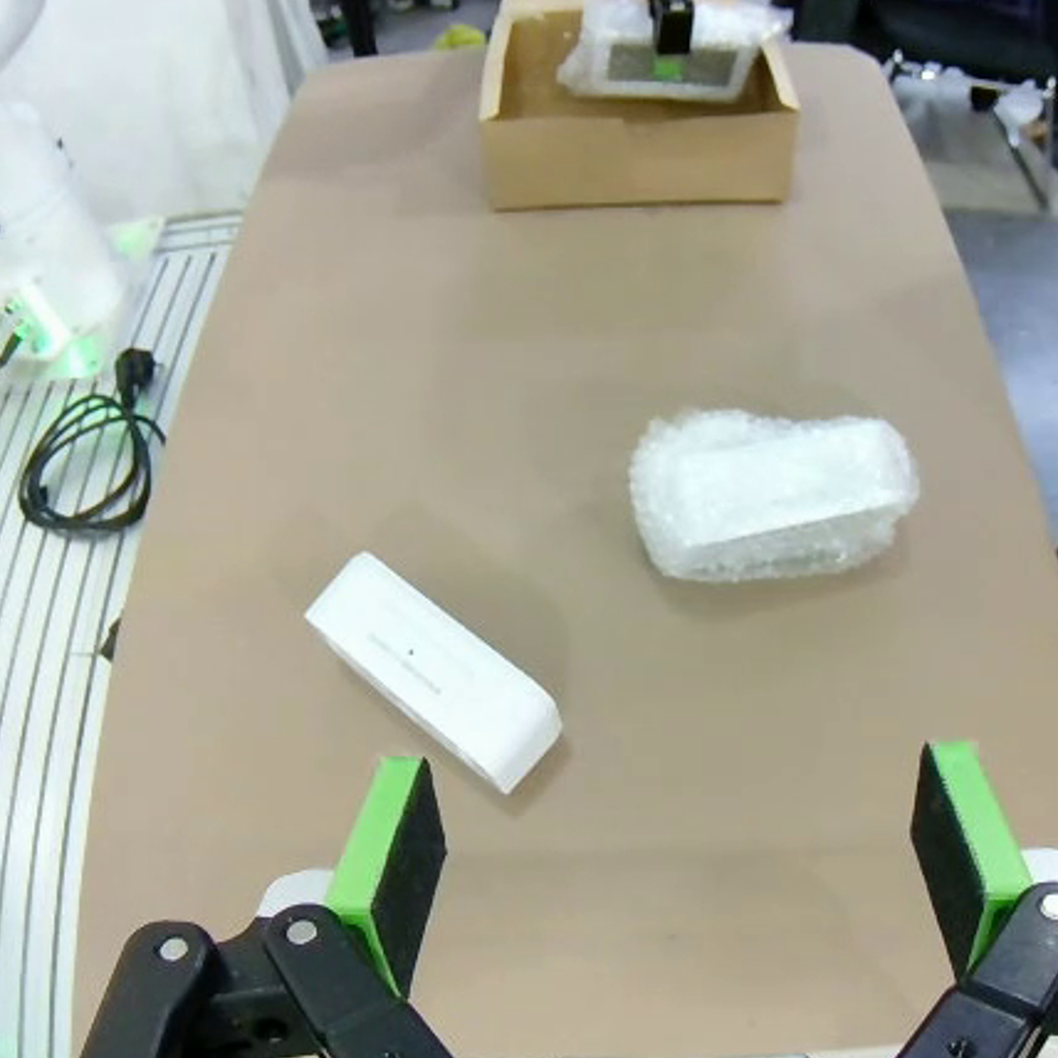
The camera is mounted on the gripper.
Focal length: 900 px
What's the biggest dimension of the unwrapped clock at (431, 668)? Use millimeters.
The physical length of the unwrapped clock at (431, 668) comes to roughly 139 millimeters.
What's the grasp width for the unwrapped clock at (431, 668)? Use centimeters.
Measured across, the unwrapped clock at (431, 668) comes to 5.0 centimeters.
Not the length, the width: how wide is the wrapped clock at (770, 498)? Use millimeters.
To grasp the wrapped clock at (770, 498), the gripper must open about 89 millimeters.
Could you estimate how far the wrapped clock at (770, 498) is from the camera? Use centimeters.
Looking through the camera, the wrapped clock at (770, 498) is about 46.2 centimeters away.
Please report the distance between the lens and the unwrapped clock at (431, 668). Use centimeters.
From the viewpoint of this photo, the unwrapped clock at (431, 668) is 41.7 centimeters away.
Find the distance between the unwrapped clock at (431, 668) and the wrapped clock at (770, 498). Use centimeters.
Measured point to point, the unwrapped clock at (431, 668) and the wrapped clock at (770, 498) are 19.0 centimeters apart.
